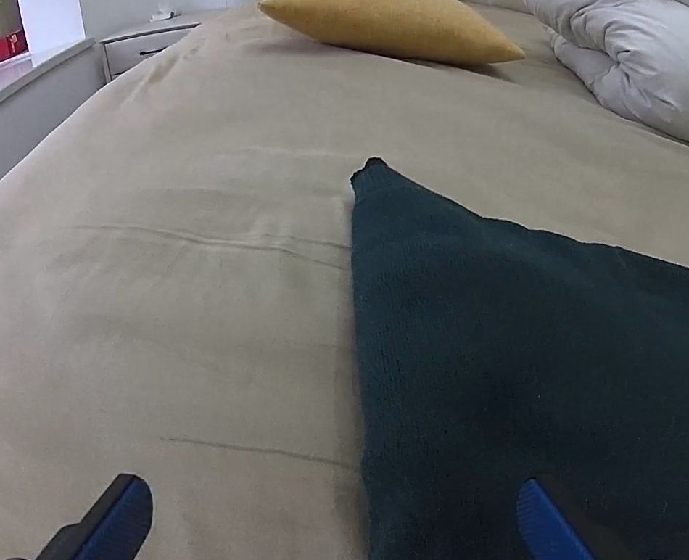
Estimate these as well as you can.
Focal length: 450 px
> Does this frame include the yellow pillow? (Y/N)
Y
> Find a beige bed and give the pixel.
(129, 294)
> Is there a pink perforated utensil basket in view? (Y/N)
N
